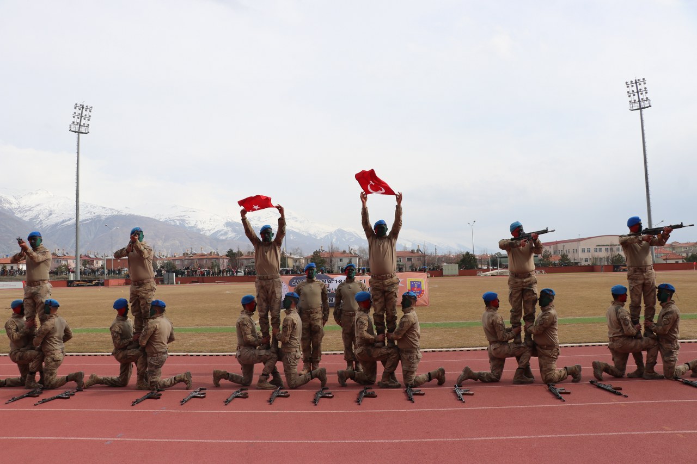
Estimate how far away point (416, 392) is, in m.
8.531
